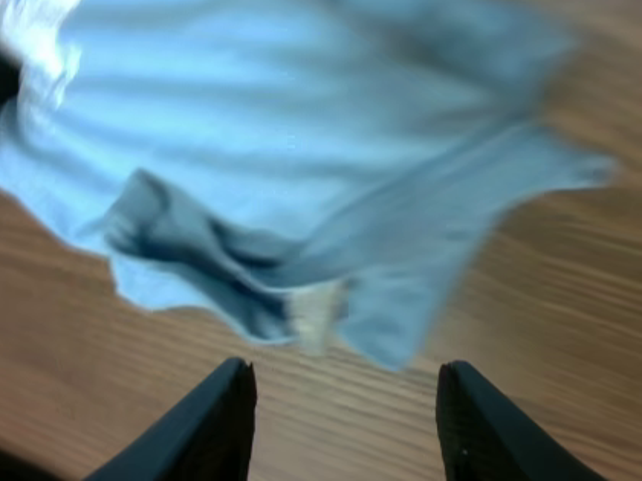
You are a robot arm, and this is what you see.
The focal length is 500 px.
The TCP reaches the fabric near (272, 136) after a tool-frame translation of one inch left, zero inches up and five inches forward.
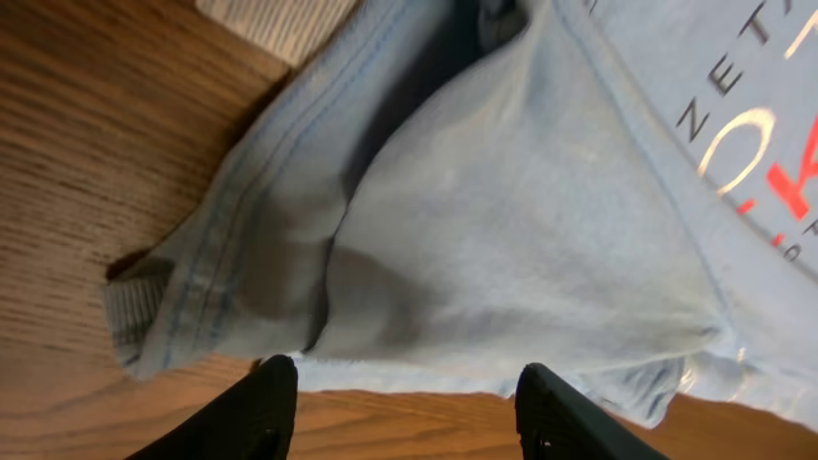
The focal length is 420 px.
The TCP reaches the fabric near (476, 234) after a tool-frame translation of one inch right, zero inches up and two inches forward.
